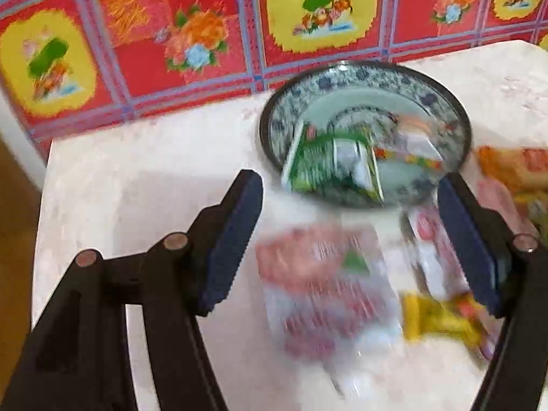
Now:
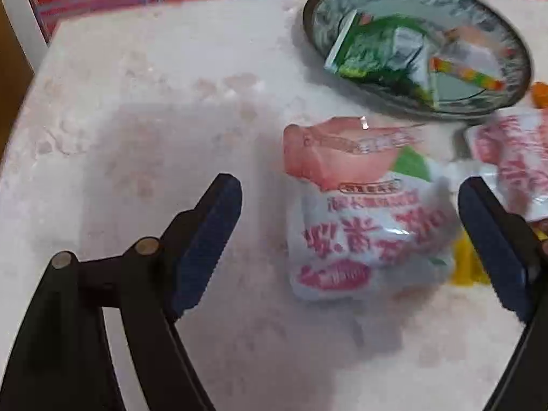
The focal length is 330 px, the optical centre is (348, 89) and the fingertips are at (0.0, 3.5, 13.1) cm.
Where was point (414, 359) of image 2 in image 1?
[383, 399]
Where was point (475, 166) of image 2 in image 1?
[415, 247]
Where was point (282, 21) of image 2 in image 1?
[245, 128]
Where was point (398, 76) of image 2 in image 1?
[344, 182]
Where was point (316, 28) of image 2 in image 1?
[272, 138]
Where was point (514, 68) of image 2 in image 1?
[455, 141]
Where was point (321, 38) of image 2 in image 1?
[278, 148]
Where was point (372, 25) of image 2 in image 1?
[315, 141]
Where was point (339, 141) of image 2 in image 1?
[298, 247]
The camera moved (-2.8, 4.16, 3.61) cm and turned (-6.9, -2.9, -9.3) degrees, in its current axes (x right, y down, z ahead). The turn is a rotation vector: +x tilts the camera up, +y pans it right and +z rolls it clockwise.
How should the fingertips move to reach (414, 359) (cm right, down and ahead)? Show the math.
Same point in image 1: (383, 399)
Lens distortion: too large to triangulate
Depth by eye ≈ 10.1 cm
Right of the camera ≈ 2.8 cm
Down from the camera ≈ 11.2 cm
Offset = (right, down, depth) - fingertips = (2.8, 11.2, 10.1) - (0.0, 3.5, 13.1) = (2.8, 7.7, -3.0) cm
Between the fingers? no
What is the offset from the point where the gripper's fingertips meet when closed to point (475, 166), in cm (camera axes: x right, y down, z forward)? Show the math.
Same point in image 1: (415, 247)
Lens distortion: significant, but it mostly cancels in the depth
Without the rotation = (415, 247) rotated by (6.9, 2.9, 9.3) degrees = (406, 211)
Disparity in x = 406 - 475 = -69 px
Pixels from centre = 406 - 348 = 58 px
Depth = (focal length * move right - pixels from centre * move ahead) / disparity = (330 * (-2.8) - 58 * 3.61) / (-69) = (-924 - 209.38) / (-69) = -1133.38 / (-69) = 16.4 cm
Right of the camera ≈ 6.8 cm
Down from the camera ≈ 4.1 cm
Offset = (right, down, depth) - fingertips = (6.8, 4.1, 16.4) - (0.0, 3.5, 13.1) = (6.8, 0.6, 3.3) cm
Between the fingers? no
